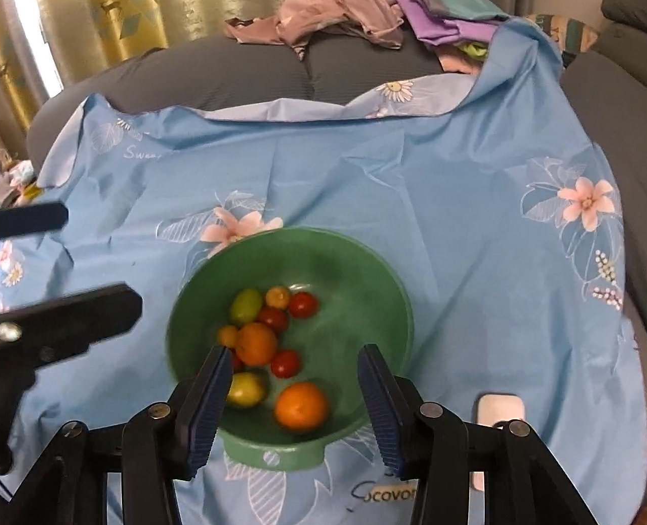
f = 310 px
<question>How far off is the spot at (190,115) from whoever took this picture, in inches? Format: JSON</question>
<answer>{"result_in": 20.9}</answer>
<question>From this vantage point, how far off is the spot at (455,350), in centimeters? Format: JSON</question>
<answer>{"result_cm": 30.1}</answer>
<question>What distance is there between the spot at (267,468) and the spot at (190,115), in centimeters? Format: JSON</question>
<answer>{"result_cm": 60.8}</answer>
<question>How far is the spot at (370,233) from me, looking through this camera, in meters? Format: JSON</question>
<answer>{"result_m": 0.406}</answer>
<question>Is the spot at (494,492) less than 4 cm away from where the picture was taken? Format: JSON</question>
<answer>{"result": false}</answer>
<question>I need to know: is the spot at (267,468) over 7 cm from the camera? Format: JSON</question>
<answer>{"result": true}</answer>
